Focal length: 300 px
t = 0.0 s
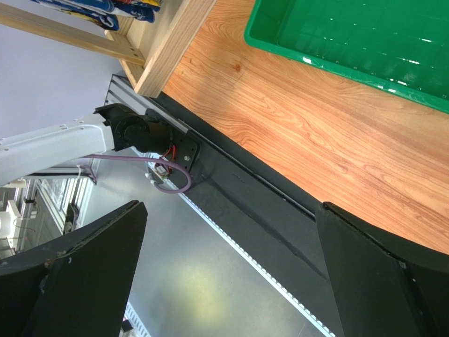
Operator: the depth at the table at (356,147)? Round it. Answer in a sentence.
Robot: Along the camera's viewing axis, the table at (356,147) is 40 centimetres out.
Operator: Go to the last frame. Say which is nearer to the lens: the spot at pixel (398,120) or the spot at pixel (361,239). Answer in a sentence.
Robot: Between the spot at pixel (398,120) and the spot at pixel (361,239), the one that comes first in depth is the spot at pixel (361,239).
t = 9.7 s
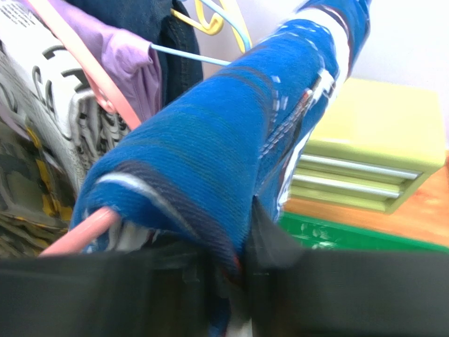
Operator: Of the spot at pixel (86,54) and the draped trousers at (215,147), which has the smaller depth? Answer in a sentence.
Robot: Looking at the spot at pixel (86,54) and the draped trousers at (215,147), the camera sits closer to the draped trousers at (215,147).
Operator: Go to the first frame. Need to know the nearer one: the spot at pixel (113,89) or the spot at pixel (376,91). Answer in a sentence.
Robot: Of the spot at pixel (376,91) and the spot at pixel (113,89), the one nearer the lens is the spot at pixel (376,91).
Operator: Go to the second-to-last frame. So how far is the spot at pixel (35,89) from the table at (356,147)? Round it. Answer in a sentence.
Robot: The segment joining the spot at pixel (35,89) and the table at (356,147) has a length of 74 centimetres.
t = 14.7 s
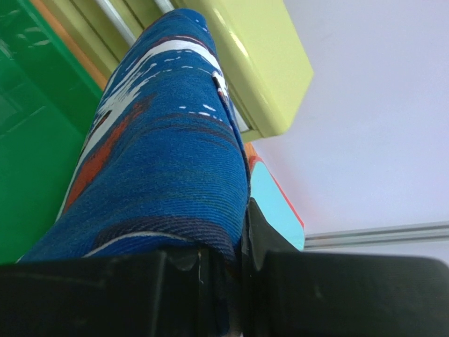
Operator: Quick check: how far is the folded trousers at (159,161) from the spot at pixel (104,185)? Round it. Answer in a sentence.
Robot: The real-world distance between the folded trousers at (159,161) and the spot at pixel (104,185) is approximately 2 centimetres.
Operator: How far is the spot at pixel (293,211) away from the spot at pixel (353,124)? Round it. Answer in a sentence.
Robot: The Euclidean distance from the spot at pixel (293,211) to the spot at pixel (353,124) measures 26 centimetres.
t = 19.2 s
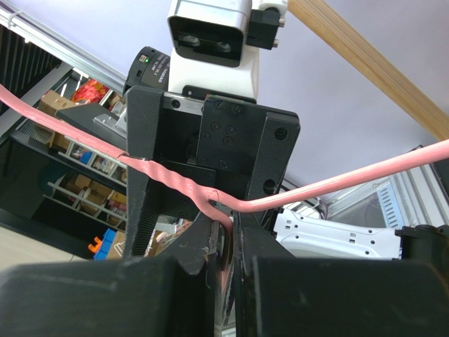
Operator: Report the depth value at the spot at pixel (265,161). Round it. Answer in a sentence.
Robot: The spot at pixel (265,161) is at a depth of 18 centimetres.
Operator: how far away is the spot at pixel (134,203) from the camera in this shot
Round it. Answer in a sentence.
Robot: The picture puts the spot at pixel (134,203) at a depth of 18 centimetres.
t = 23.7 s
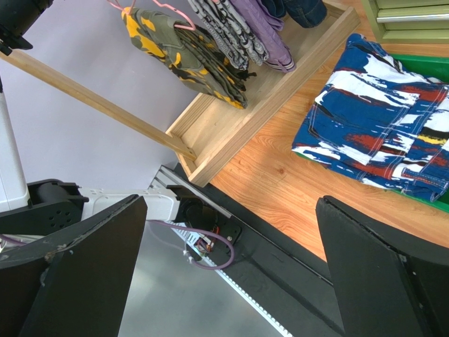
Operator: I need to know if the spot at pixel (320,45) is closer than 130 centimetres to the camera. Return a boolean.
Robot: true
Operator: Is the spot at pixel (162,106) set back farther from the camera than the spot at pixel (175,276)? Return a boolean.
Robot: true
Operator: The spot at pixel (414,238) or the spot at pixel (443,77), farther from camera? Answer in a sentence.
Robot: Given the spot at pixel (414,238) and the spot at pixel (443,77), the farther one from the lens is the spot at pixel (443,77).
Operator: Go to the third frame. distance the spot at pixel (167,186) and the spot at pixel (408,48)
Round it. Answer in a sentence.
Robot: From the spot at pixel (167,186) to the spot at pixel (408,48) it is 53 centimetres.
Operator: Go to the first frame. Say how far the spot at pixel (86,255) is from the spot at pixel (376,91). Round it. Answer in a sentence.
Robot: Going straight from the spot at pixel (86,255) to the spot at pixel (376,91) covers 40 centimetres.
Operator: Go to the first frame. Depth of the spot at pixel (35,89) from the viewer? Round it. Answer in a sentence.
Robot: The spot at pixel (35,89) lies at roughly 74 centimetres from the camera.
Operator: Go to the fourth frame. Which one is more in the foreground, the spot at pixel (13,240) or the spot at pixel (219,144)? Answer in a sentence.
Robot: The spot at pixel (13,240) and the spot at pixel (219,144) differ in depth, and the closer of them is the spot at pixel (219,144).
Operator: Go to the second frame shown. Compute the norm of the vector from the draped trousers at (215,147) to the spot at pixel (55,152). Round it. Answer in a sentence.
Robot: The spot at pixel (55,152) lies at a distance from the draped trousers at (215,147) of about 33 centimetres.
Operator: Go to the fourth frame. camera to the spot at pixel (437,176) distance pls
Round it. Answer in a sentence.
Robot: The camera is separated from the spot at pixel (437,176) by 62 centimetres.
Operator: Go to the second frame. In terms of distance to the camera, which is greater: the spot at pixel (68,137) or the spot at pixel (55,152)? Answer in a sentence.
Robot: Of the two, the spot at pixel (68,137) and the spot at pixel (55,152), the farther is the spot at pixel (55,152).
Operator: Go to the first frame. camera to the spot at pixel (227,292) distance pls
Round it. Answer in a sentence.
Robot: From the lens, the spot at pixel (227,292) is about 54 centimetres away.
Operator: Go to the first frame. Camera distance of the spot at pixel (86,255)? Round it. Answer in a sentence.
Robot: In camera coordinates, the spot at pixel (86,255) has a depth of 9 centimetres.
